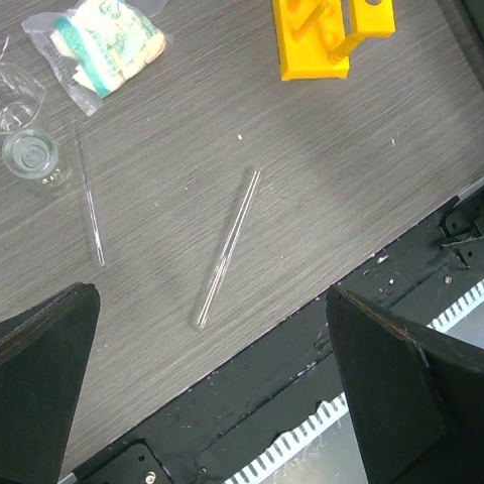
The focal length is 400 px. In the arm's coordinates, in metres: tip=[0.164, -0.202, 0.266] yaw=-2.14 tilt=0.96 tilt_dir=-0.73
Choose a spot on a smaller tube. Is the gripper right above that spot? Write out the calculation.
Smaller tube: pixel (205, 299)
Going straight down, the gripper lands at: (159, 277)
Error right in the picture: about 0.046 m
Error up in the picture: about -0.023 m
Picture right, in the arm's axes = (cos(yaw), sin(yaw)) = (cos(-2.14), sin(-2.14)) = (-0.539, -0.842)
Picture up, in the arm's axes = (-sin(yaw), cos(yaw)) = (0.842, -0.539)
Move = error right * picture right + error up * picture up = 0.046 * (-0.539, -0.842) + (-0.023) * (0.842, -0.539) = (-0.044, -0.026) m
Goal = tip + move = (0.164, -0.202) + (-0.044, -0.026) = (0.120, -0.228) m
Length of the move = sqrt((-0.044)^2 + (-0.026)^2) = 0.051 m
Lined up (within 0.02 m)? 0.051 >= 0.02, so no
